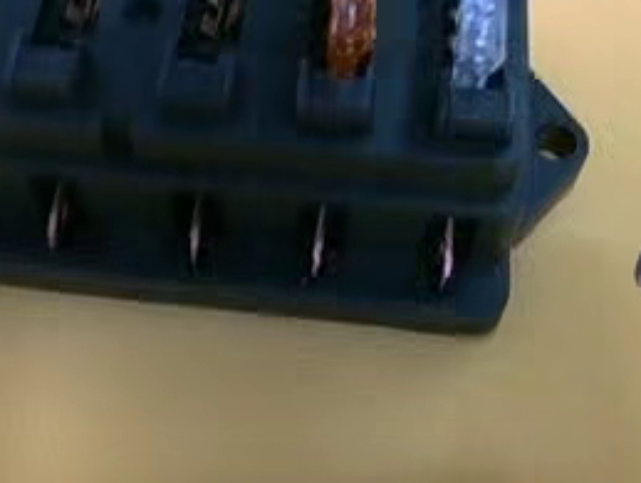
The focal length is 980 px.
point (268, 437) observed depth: 0.119 m
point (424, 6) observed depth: 0.117 m
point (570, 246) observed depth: 0.132 m
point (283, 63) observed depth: 0.112 m
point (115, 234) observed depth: 0.124 m
